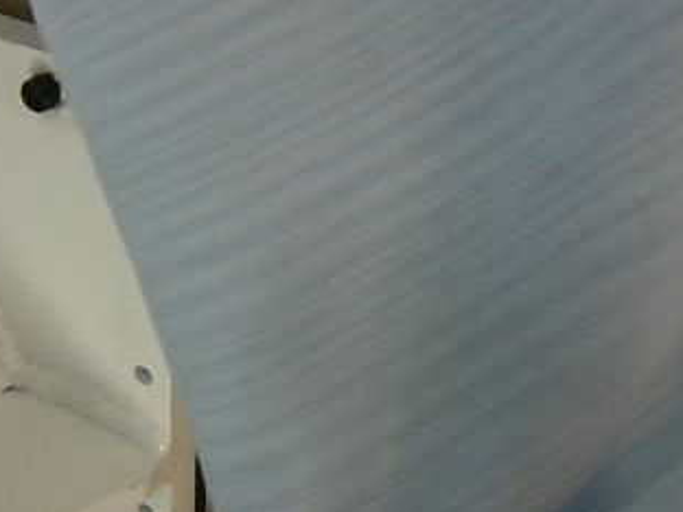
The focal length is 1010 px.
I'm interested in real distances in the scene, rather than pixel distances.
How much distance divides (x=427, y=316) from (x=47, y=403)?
0.702 feet

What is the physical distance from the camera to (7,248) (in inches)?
13.41

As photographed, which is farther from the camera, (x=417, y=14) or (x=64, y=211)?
(x=64, y=211)

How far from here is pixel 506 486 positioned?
0.178 meters

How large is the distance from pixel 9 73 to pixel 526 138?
171mm

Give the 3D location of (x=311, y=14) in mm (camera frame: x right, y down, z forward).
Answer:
(-6, -47, 195)

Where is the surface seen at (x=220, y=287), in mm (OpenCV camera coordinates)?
(-24, 6, 197)

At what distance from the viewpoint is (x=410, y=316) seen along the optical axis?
0.633 ft

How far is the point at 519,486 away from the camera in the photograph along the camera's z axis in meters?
0.180

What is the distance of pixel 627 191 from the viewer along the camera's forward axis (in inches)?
7.46

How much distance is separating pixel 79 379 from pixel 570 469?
0.210 metres

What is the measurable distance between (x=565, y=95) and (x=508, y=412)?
6.0 cm

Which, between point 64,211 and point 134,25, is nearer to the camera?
point 134,25

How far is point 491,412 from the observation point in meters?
0.190

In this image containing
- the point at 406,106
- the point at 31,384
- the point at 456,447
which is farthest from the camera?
the point at 31,384

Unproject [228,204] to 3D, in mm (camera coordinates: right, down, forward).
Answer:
(-22, -10, 200)

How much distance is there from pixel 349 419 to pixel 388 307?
0.032m

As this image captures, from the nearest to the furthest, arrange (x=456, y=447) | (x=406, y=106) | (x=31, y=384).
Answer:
(x=456, y=447)
(x=406, y=106)
(x=31, y=384)

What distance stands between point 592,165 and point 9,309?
0.779 feet

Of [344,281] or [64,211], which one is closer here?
[344,281]

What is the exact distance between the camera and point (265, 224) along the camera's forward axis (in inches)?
7.76

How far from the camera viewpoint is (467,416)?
0.189 meters

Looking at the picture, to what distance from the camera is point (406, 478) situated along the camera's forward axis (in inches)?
6.94
